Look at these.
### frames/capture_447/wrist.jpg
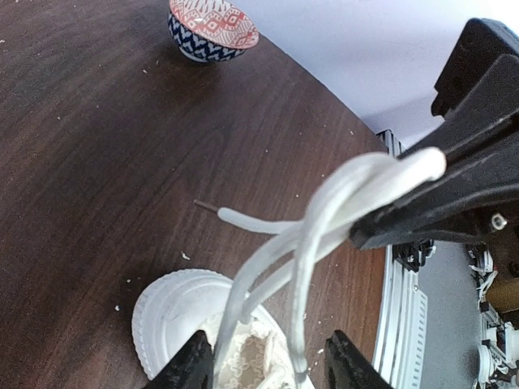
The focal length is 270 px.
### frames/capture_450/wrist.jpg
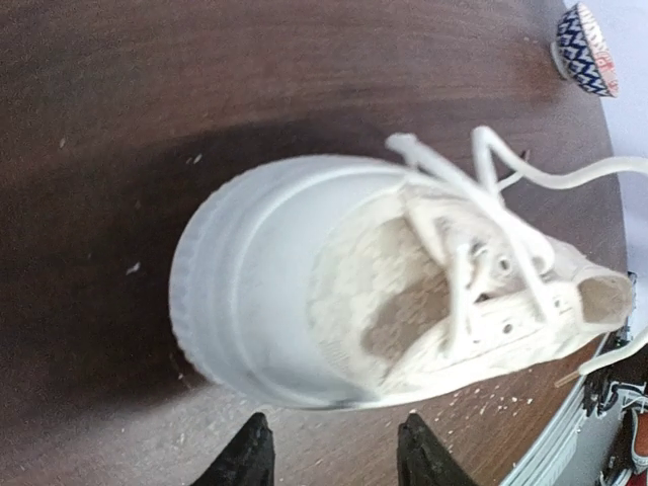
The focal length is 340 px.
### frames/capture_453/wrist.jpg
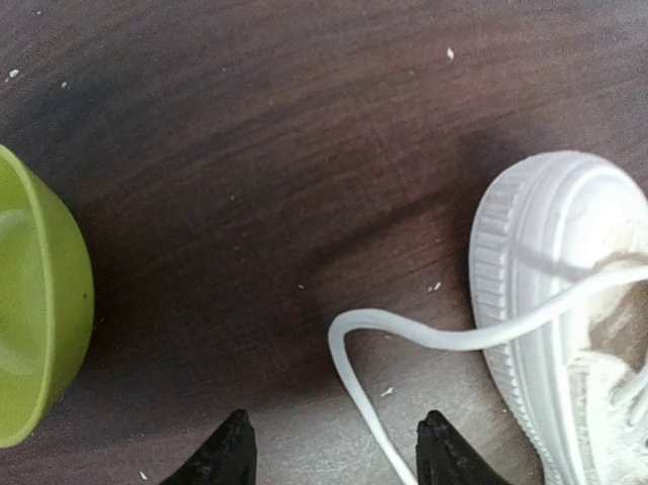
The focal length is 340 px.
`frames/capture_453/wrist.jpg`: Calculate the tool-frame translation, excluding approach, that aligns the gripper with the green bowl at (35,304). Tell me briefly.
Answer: Approximately 13.3 cm to the left and 2.0 cm up.
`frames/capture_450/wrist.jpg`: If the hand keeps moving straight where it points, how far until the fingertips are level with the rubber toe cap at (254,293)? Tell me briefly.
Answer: About 0.8 cm, forward only.
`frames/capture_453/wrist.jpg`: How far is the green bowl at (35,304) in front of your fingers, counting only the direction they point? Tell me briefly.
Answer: Around 2.7 cm to go.
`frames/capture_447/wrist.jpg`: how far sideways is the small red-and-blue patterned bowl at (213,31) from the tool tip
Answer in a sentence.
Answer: My estimate is 7.5 cm to the left.
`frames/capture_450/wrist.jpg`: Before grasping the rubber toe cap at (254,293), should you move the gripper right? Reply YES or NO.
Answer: NO
